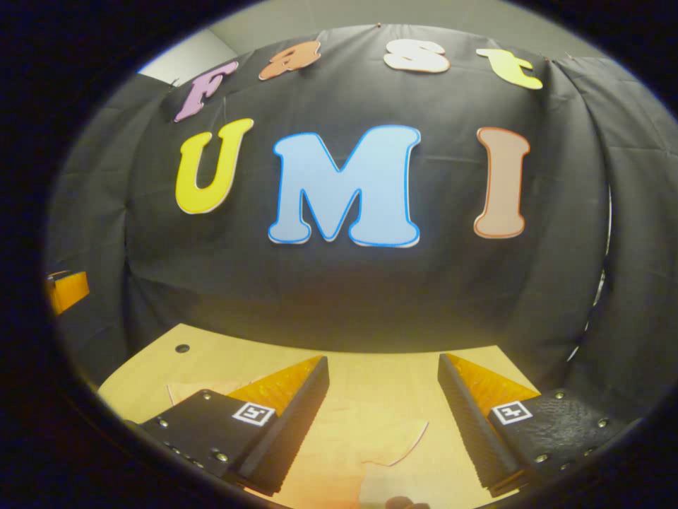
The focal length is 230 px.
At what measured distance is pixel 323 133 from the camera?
485 millimetres

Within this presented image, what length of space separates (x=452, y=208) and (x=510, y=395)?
0.463 m

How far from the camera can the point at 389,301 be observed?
1.694ft

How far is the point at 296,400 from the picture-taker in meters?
0.087

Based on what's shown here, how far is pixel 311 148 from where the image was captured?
1.604ft

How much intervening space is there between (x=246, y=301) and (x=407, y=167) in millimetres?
561

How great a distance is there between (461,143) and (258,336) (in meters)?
0.799

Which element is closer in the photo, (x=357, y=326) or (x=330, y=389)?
(x=330, y=389)

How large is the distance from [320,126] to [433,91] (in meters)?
0.317

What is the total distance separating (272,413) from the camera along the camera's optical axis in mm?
67

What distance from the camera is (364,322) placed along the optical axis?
54.3 cm

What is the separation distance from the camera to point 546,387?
0.365 metres

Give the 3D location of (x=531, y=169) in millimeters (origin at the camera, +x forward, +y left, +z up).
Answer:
(379, -469, 258)

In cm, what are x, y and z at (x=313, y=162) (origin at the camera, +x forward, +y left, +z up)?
(48.8, 6.7, 24.2)

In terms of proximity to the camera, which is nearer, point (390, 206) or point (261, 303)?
point (390, 206)

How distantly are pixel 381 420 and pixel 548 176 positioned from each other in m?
0.774

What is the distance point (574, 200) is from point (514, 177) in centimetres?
21.6

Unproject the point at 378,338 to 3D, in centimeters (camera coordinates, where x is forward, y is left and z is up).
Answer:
(54.9, -9.7, -24.9)

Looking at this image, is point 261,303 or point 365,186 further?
point 261,303

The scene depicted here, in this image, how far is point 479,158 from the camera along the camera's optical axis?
411mm

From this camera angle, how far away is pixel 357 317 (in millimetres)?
541
